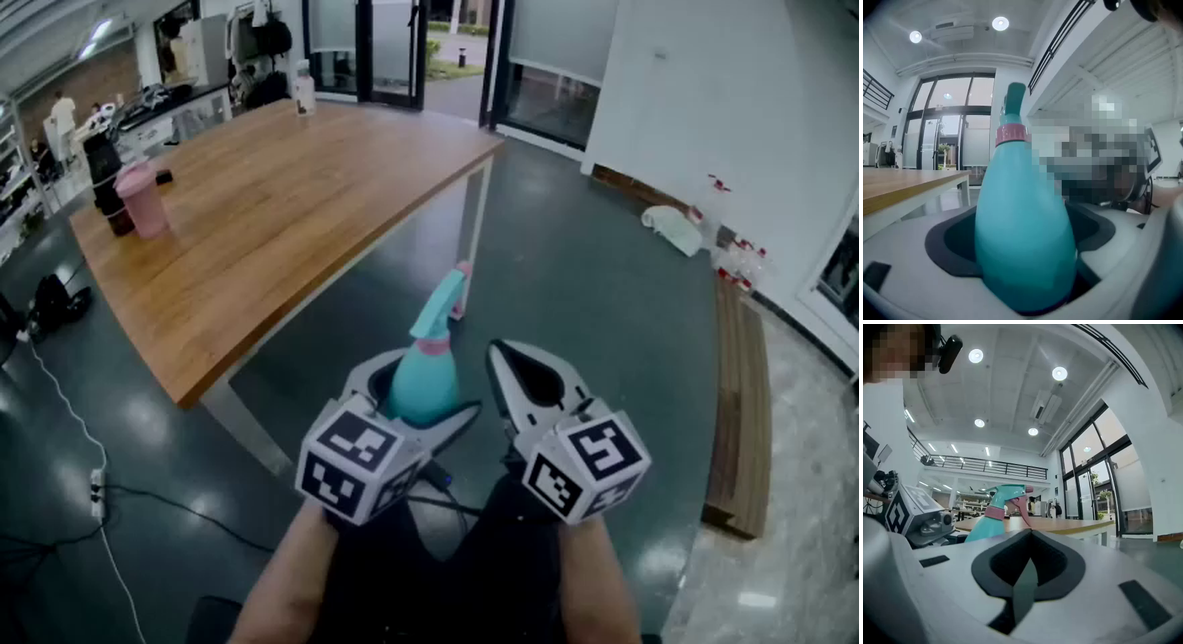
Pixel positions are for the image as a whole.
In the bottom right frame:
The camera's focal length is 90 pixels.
Q: Let me know the depth of the point at [1101, 436]. Use centimeters. A rough figure will do.
A: 239cm
Q: Is the point at [1033, 424] more remote from the camera than the point at [1026, 442]? True or false?
A: False
Q: Estimate the camera's range to the point at [1079, 441]. Use centimeters. A rough figure will do.
A: 351cm
Q: Distance from camera to the point at [1064, 436]: does it exceed 200cm? True or false?
A: True
Q: Distance of the point at [999, 438] from camera < 700cm? True or false?
A: True
